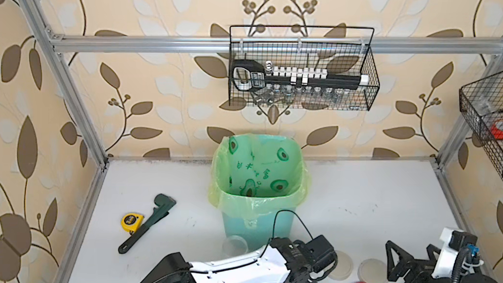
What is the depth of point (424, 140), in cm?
119.6
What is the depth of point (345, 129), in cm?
116.2
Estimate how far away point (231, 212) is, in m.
0.811
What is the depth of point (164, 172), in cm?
121.6
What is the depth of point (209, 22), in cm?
90.5
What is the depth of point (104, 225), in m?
1.071
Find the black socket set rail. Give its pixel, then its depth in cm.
(253, 74), 84.0 cm
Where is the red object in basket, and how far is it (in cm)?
(498, 134), 82.2 cm
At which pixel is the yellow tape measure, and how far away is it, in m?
(130, 221), 1.036 m
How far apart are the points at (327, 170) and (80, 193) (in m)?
0.825
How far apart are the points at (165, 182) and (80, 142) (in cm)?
29.7
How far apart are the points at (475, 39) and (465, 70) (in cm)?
9.2
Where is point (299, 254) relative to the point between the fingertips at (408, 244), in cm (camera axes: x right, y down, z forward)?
-23.2, 0.6, -8.1
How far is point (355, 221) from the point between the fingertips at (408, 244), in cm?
34.8
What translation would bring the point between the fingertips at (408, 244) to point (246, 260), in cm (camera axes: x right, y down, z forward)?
-32.7, 0.5, -15.2
